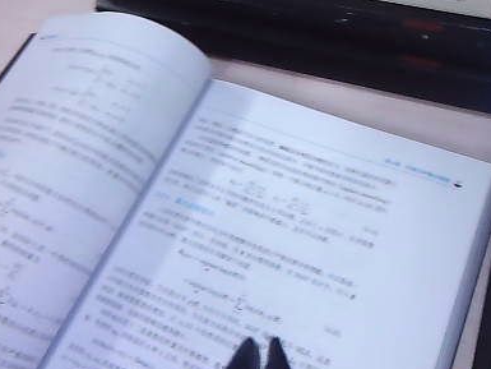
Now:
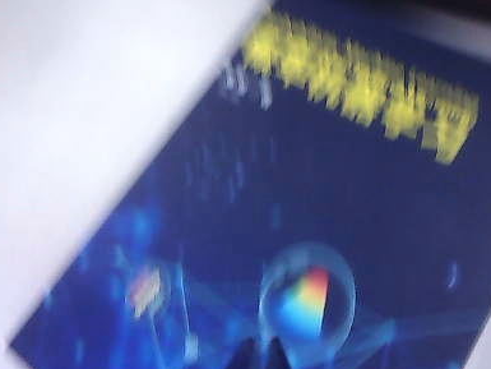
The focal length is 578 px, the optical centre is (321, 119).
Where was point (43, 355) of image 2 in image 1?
out of view
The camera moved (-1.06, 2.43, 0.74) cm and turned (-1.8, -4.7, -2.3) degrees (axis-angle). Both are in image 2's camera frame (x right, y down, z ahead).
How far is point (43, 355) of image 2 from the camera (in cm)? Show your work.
Same point in image 1: out of view, so can't triangulate
Estimated depth ≈ 30.4 cm
